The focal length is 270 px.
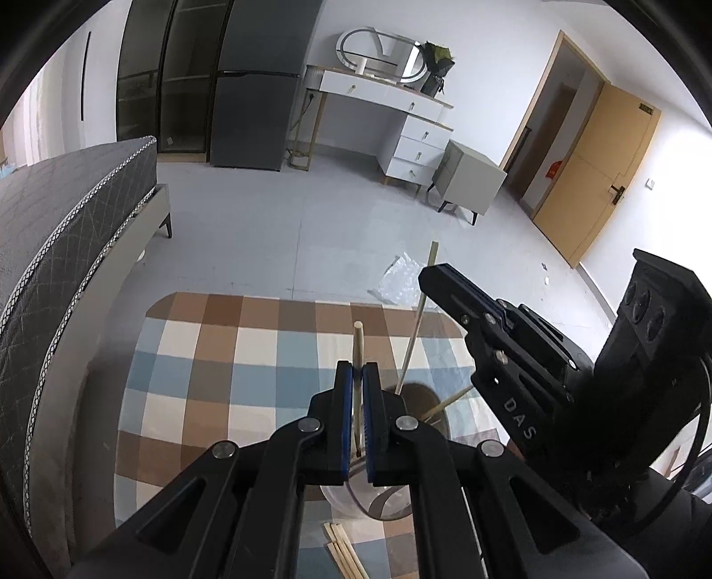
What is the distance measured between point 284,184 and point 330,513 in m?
1.58

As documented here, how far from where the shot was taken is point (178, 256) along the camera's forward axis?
0.90 metres

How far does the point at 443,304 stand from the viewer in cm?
14.2

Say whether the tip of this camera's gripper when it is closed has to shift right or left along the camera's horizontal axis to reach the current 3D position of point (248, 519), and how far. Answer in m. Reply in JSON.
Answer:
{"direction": "left", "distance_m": 0.023}

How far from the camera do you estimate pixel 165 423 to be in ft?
0.88

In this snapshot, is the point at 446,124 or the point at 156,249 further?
the point at 446,124

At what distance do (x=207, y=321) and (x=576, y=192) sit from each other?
10.426 feet

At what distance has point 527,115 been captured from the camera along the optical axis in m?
1.64

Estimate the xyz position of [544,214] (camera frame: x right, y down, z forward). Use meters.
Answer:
(2.106, -1.002, 2.404)

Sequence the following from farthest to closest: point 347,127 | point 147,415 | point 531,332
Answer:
1. point 347,127
2. point 147,415
3. point 531,332

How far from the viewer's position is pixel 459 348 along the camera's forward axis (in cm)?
49.4

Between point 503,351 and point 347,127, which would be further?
point 347,127

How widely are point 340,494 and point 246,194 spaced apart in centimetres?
144.3

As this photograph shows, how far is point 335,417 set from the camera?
0.08 meters

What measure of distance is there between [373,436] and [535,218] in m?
3.35

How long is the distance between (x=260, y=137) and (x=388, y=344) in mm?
1514

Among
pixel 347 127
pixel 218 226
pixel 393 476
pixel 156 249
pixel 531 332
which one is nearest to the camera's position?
pixel 393 476

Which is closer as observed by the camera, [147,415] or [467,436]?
[147,415]

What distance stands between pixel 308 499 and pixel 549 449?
0.29m

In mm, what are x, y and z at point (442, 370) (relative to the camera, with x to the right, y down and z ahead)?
(150, 115, 449)

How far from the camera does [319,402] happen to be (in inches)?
3.70

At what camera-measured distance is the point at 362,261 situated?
1.18 metres

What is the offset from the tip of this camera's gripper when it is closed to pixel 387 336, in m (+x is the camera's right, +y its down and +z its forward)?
(0.056, 0.021, 0.336)

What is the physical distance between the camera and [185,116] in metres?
1.18

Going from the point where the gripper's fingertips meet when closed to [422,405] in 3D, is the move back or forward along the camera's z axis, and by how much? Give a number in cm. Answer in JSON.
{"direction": "forward", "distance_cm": 9.5}

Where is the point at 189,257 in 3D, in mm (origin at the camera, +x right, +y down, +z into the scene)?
(-644, -182, 915)

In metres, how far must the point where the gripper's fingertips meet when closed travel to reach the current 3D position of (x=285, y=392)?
0.26
